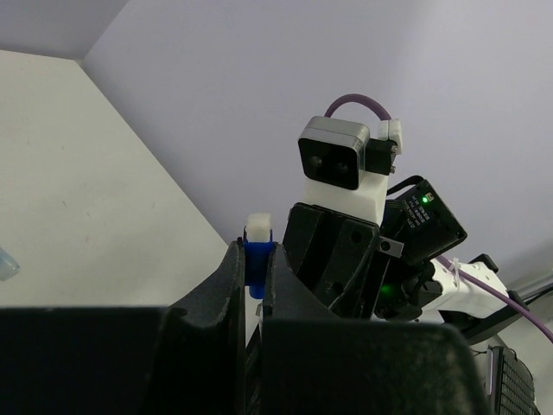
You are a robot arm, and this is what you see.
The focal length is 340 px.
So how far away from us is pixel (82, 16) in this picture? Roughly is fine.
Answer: 661mm
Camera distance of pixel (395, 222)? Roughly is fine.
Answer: 279mm
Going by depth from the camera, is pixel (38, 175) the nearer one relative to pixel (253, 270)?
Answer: nope
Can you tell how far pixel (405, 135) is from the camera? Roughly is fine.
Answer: 697mm
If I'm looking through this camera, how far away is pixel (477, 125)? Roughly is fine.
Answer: 666mm
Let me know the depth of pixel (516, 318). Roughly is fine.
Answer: 452mm
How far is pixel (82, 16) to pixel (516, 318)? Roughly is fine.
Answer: 906mm
